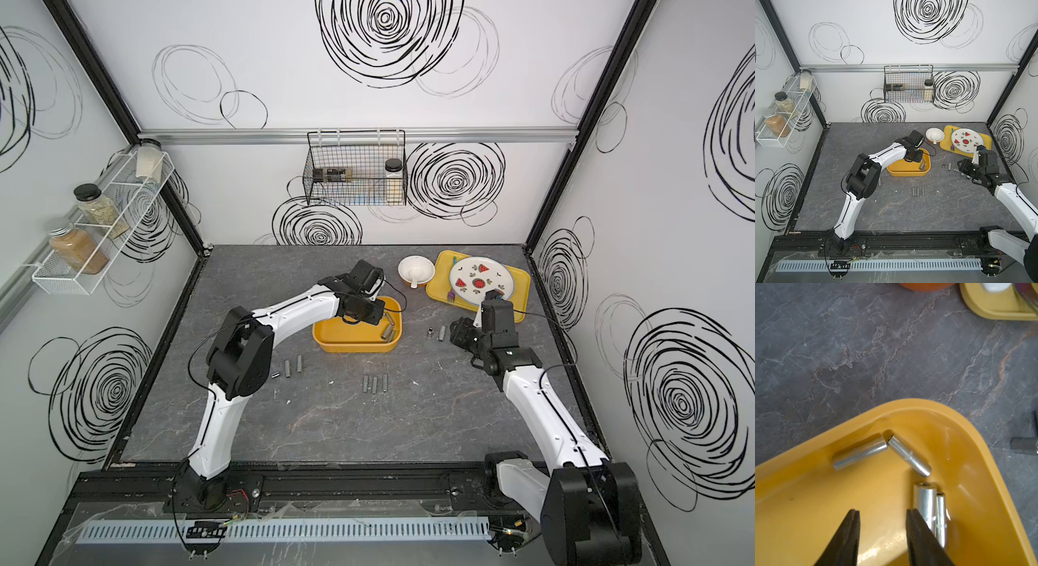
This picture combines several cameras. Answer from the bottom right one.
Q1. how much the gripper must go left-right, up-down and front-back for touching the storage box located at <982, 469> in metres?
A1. right: 0.061, then up: 0.023, then forward: 0.012

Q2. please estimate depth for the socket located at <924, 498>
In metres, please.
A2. 0.133

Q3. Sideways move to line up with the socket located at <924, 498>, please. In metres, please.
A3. right: 0.036

